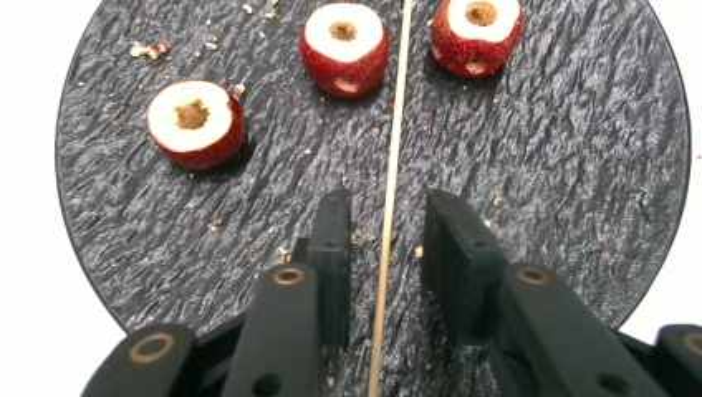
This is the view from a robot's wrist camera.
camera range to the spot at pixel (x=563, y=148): 12 cm
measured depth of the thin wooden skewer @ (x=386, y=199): 12 cm
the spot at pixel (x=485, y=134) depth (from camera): 13 cm
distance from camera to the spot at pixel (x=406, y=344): 10 cm
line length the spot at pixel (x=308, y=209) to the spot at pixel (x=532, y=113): 9 cm
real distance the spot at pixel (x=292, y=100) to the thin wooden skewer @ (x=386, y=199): 5 cm
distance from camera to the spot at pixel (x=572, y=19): 13 cm
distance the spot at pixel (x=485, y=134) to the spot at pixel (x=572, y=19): 5 cm
